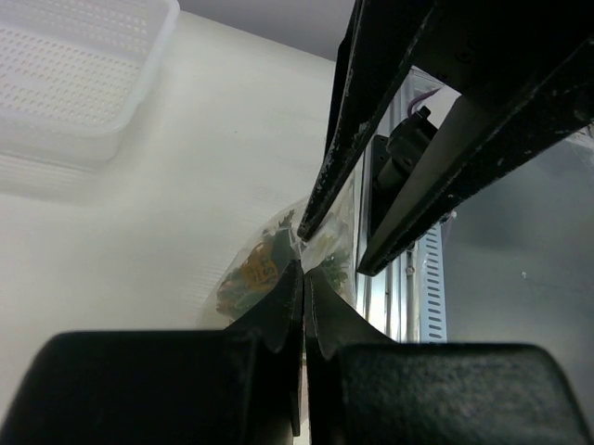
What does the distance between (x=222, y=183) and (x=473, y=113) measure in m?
0.417

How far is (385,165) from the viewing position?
520mm

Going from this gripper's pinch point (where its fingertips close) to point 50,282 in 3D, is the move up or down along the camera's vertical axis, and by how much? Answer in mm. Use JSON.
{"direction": "down", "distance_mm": 43}

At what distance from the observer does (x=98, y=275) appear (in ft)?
1.294

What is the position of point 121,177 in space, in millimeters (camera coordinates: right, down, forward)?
(-228, -58, 455)

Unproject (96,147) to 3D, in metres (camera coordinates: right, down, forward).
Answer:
(-0.227, -0.084, 0.399)

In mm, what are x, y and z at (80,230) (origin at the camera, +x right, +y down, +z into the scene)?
(-254, 8, 411)

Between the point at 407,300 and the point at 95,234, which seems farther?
the point at 407,300

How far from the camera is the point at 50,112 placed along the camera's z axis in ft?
1.531

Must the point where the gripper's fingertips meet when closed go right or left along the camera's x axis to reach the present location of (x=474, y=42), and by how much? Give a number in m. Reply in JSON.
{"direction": "right", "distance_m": 0.053}

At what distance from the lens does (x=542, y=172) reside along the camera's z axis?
69.1cm

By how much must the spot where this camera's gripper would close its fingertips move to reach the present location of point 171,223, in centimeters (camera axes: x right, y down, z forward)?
(-16.1, -1.8, 29.5)

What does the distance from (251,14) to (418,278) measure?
54.8 centimetres

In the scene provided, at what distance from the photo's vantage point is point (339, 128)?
10.2cm

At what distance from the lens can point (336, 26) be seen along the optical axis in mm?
666

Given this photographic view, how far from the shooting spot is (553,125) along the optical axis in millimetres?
83

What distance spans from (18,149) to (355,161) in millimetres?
492

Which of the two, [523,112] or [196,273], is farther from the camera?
[196,273]

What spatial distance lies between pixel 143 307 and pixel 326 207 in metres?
0.342

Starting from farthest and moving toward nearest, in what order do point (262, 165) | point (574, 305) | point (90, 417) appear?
point (574, 305)
point (262, 165)
point (90, 417)

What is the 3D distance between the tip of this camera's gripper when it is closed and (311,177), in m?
0.397

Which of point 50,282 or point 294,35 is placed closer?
point 50,282

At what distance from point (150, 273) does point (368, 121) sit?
37.5 centimetres

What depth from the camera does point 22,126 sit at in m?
0.358

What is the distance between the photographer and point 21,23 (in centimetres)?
51.8

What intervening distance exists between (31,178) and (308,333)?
47.9 centimetres

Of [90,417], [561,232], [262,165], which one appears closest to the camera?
[90,417]
